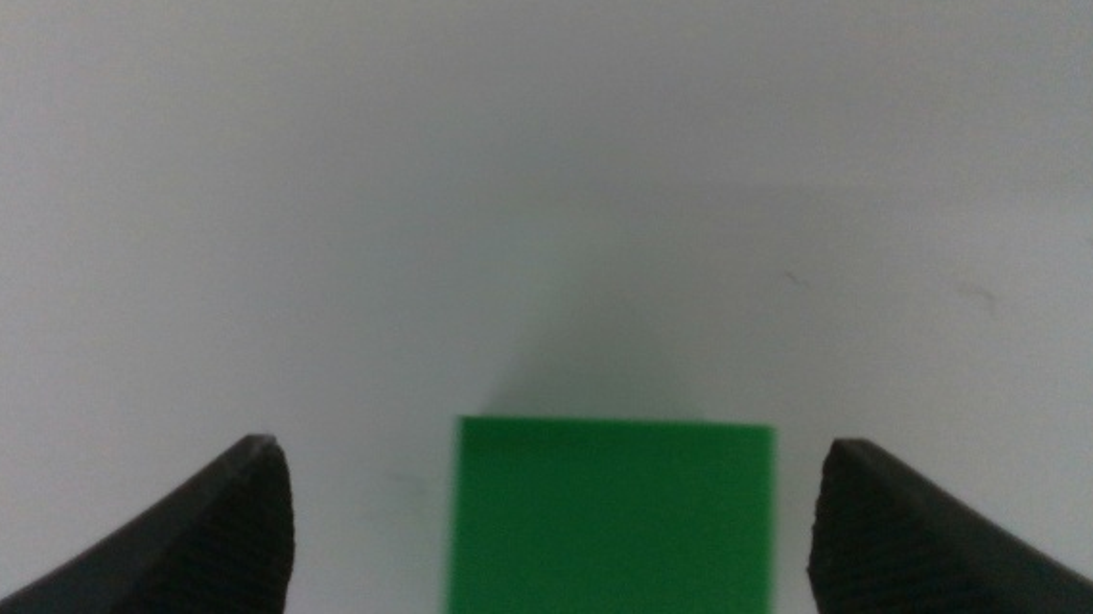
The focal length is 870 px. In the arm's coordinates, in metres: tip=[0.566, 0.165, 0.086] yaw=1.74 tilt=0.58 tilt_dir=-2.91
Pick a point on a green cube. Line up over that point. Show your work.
Green cube: at (614, 513)
Spot straight below the gripper: (554, 491)
Error right in the picture ≈ 0.010 m
Error up in the picture ≈ -0.004 m
Picture right, in the arm's axes = (cos(yaw), sin(yaw)) = (cos(1.74), sin(1.74)) = (-0.168, 0.986)
Picture up, in the arm's axes = (-sin(yaw), cos(yaw)) = (-0.986, -0.168)
Move = error right * picture right + error up * picture up = 0.010 * (-0.168, 0.986) + (-0.004) * (-0.986, -0.168) = (0.002, 0.011) m
Goal = tip + move = (0.566, 0.165) + (0.002, 0.011) = (0.568, 0.176) m
Distance to move = sqrt(0.002^2 + 0.011^2) = 0.011 m
Lined up before the move (within 0.02 m)? 0.011 < 0.02, so yes
